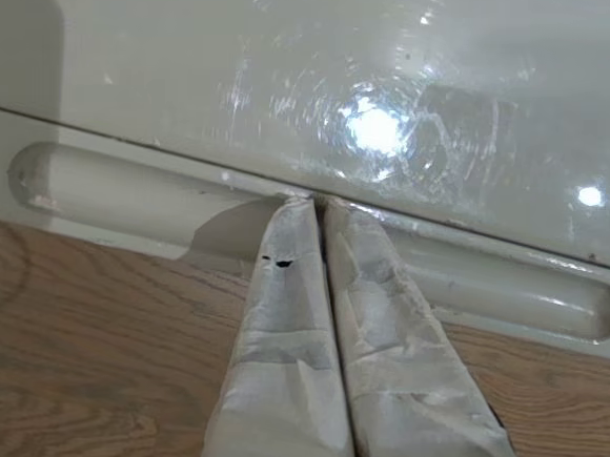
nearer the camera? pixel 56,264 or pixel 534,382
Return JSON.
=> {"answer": "pixel 56,264"}
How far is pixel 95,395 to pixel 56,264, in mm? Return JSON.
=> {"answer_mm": 152}
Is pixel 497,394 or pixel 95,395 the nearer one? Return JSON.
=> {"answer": "pixel 95,395"}
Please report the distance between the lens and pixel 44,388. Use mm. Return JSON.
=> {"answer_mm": 718}
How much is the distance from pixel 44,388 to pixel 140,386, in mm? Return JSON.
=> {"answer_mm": 102}
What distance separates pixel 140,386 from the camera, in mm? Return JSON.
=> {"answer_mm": 742}
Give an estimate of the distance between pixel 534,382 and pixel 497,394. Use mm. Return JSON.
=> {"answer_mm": 50}
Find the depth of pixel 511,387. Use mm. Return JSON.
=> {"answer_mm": 848}
